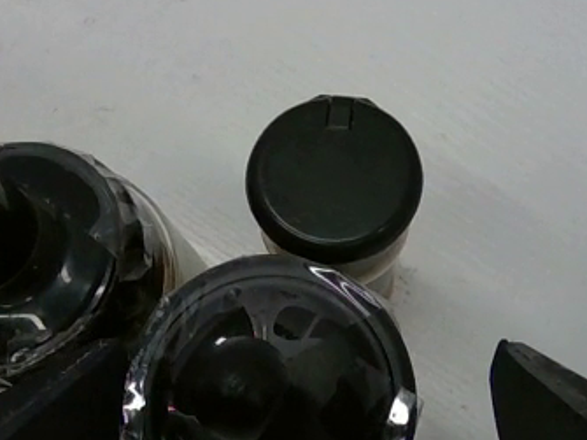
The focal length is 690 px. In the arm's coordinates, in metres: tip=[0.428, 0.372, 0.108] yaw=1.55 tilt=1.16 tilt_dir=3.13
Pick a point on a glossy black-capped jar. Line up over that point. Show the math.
Glossy black-capped jar: pixel (270, 393)
Going straight down, the gripper lands at: (305, 355)
Offset right in the image ≈ -0.004 m
Offset up in the image ≈ -0.013 m
Image right, in the arm's axes = (cos(yaw), sin(yaw)) = (cos(1.55), sin(1.55)) = (0.021, 1.000)
Image up, in the arm's axes = (-sin(yaw), cos(yaw)) = (-1.000, 0.021)
Move = offset right × image right + offset up × image up = -0.004 × (0.021, 1.000) + (-0.013) × (-1.000, 0.021) = (0.013, -0.004) m
Goal = tip + move = (0.428, 0.372) + (0.013, -0.004) = (0.441, 0.368) m
Length of the move = √(0.013² + (-0.004)²) = 0.014 m
Lined up before moving (within 0.02 m)? 0.014 < 0.02, so yes
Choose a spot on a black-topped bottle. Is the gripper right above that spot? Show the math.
Black-topped bottle: pixel (34, 253)
Going straight down, the gripper lands at: (305, 355)
Offset right in the image ≈ -0.055 m
Offset up in the image ≈ 0.019 m
Image right, in the arm's axes = (cos(yaw), sin(yaw)) = (cos(1.55), sin(1.55)) = (0.021, 1.000)
Image up, in the arm's axes = (-sin(yaw), cos(yaw)) = (-1.000, 0.021)
Move = offset right × image right + offset up × image up = -0.055 × (0.021, 1.000) + 0.019 × (-1.000, 0.021) = (-0.020, -0.055) m
Goal = tip + move = (0.428, 0.372) + (-0.020, -0.055) = (0.408, 0.317) m
Length of the move = √((-0.020)² + (-0.055)²) = 0.059 m
Lined up (within 0.02 m)? 0.059 ≥ 0.02, so no
